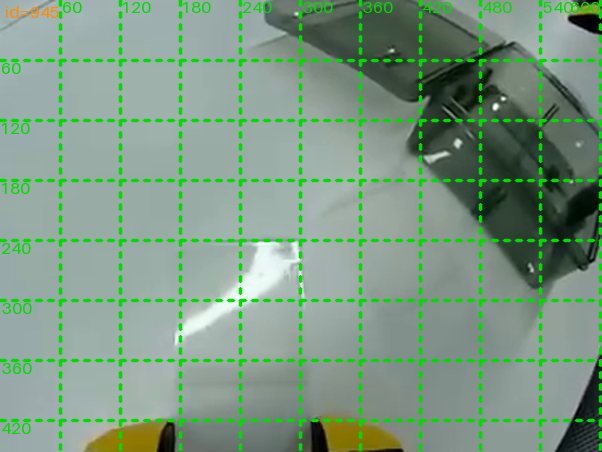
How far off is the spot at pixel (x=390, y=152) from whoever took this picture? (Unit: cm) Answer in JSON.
{"estimate_cm": 18.3}

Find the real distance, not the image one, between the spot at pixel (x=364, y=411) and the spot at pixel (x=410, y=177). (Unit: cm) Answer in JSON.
{"estimate_cm": 11.8}

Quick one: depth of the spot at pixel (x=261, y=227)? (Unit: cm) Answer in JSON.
{"estimate_cm": 15.0}

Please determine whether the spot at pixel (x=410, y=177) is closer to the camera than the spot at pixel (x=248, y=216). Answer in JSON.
{"estimate": false}

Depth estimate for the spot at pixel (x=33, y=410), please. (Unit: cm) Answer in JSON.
{"estimate_cm": 9.5}

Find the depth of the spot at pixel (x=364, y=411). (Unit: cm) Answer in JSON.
{"estimate_cm": 12.1}

